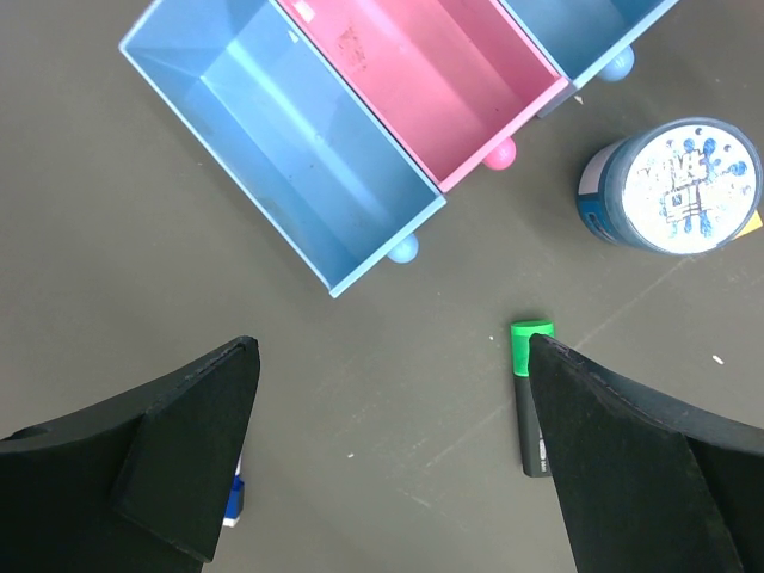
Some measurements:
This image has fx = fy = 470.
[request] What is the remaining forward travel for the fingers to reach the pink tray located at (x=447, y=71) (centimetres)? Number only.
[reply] 20.0
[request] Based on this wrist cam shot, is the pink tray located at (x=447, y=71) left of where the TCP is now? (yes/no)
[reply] No.
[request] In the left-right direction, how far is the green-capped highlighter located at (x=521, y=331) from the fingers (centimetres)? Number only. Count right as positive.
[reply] 8.1
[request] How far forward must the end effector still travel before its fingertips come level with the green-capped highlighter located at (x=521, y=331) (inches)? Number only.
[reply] 3.4
